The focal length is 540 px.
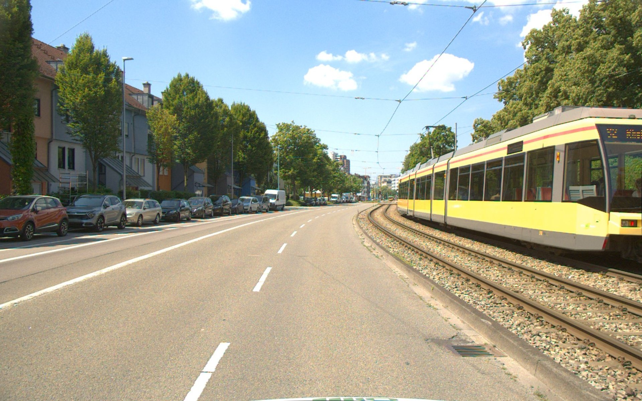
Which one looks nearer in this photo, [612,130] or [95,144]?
[612,130]

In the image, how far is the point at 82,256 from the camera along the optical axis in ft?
44.7

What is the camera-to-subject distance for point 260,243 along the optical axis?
17.4 meters

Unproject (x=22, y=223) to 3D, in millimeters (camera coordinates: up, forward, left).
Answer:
(-858, 18810, 10587)

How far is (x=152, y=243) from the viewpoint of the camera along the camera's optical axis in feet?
56.8

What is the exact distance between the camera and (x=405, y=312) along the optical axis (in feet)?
24.4

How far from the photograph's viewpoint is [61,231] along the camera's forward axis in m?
21.8

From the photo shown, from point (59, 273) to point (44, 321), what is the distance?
14.6 feet

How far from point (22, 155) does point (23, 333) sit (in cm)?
2292

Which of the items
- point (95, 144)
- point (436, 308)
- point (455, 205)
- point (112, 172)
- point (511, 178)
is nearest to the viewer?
point (436, 308)

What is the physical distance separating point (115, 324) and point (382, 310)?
349cm

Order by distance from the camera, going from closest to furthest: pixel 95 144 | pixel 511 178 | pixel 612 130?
pixel 612 130
pixel 511 178
pixel 95 144

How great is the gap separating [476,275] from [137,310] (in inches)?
238

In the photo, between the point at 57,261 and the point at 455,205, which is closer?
the point at 57,261

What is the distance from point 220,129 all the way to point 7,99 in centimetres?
3092

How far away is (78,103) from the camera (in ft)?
108

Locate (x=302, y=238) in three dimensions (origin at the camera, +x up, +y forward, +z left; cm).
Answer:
(-143, 1974, 87)

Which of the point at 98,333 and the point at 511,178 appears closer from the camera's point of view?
the point at 98,333

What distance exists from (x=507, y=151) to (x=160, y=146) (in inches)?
1392

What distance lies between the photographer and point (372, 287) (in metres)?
9.47

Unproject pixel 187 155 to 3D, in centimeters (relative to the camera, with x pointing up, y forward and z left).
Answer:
(382, 5217, 1343)

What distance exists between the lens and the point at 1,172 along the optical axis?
93.5ft

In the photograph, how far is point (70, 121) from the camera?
3387 centimetres
